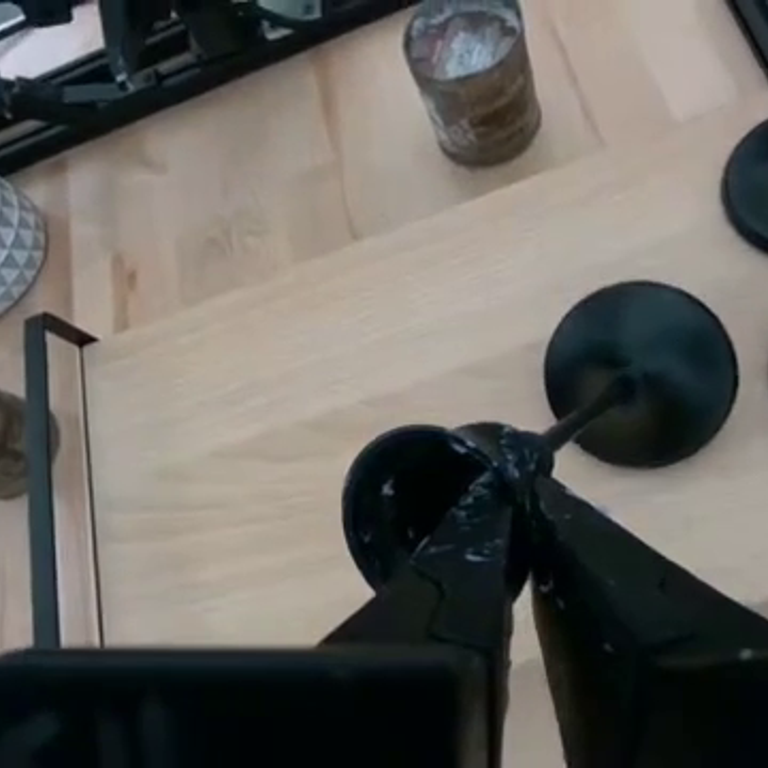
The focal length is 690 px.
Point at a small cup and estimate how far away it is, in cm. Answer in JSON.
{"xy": [466, 33], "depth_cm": 43.4}
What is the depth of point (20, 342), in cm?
54.6
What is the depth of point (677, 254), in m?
0.281
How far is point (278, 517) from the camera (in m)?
0.290
